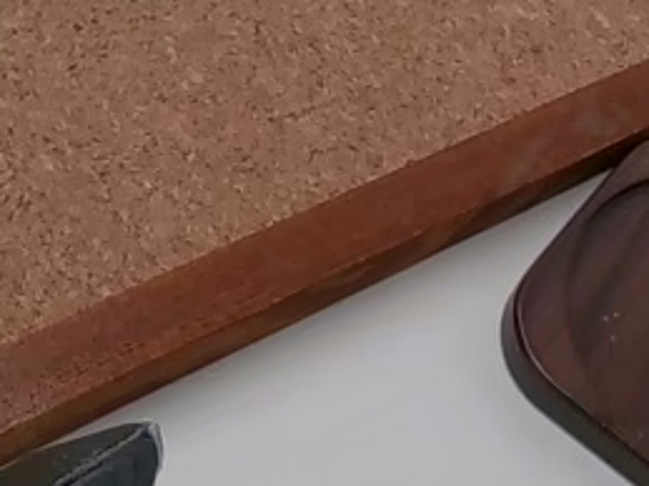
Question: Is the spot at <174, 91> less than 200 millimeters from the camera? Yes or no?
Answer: no

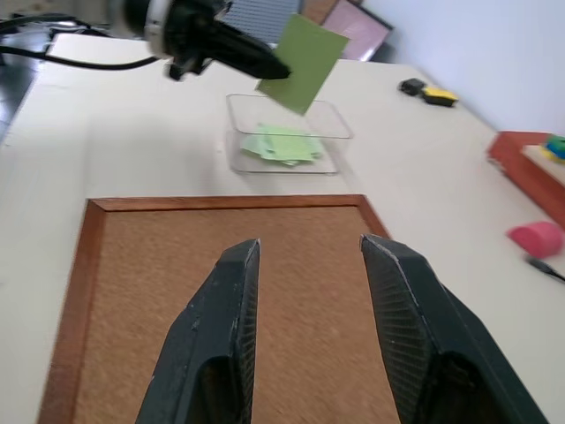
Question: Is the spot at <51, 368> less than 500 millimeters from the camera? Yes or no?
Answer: yes

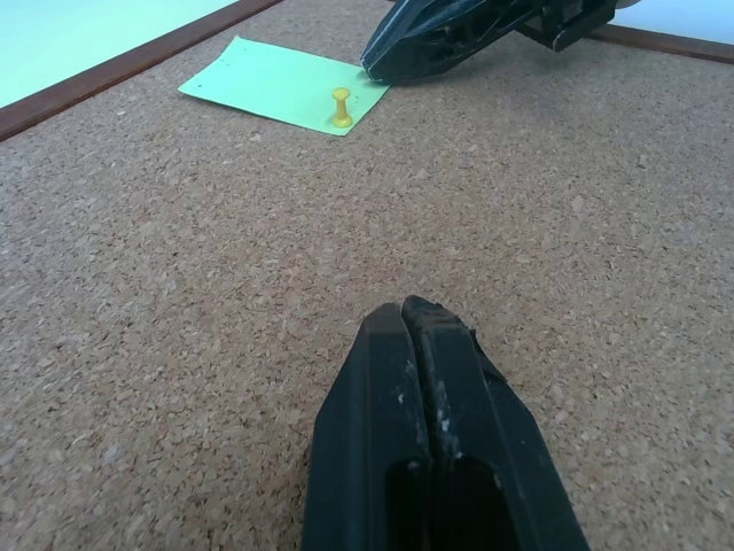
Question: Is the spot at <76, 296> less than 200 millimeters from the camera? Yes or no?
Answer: yes

